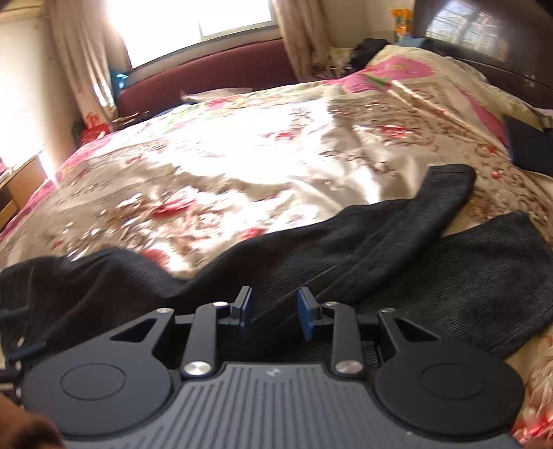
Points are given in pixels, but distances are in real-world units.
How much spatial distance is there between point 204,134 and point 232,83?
147.7 cm

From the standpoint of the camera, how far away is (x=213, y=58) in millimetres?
1699

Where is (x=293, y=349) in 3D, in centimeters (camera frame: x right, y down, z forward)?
(1.5, 9.1, 18.6)

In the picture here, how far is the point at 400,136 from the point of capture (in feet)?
1.505

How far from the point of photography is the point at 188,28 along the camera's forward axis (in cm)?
167.5

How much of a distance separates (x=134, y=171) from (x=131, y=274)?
467mm

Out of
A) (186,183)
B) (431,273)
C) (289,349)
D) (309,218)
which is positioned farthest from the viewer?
(186,183)

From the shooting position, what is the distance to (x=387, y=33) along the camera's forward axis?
4.407ft

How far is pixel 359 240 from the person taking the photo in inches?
10.29

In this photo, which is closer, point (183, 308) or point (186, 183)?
point (183, 308)

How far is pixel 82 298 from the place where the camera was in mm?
222

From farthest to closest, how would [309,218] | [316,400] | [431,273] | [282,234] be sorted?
[309,218]
[282,234]
[431,273]
[316,400]

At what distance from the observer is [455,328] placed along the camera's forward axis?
16.0 cm

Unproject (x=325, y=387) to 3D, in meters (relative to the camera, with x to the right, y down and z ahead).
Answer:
(0.012, 0.034, 0.049)

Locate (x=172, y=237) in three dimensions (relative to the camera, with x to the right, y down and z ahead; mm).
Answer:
(-141, 6, 340)

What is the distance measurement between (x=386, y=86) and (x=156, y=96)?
1.924 m

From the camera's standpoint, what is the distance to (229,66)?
5.693ft

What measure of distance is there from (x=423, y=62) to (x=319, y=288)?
0.843 m

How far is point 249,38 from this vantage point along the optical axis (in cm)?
169.9

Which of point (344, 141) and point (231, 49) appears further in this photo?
point (231, 49)

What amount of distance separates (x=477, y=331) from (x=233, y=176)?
0.417m

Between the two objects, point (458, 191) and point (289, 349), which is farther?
point (458, 191)

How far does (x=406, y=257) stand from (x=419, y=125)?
1.357ft
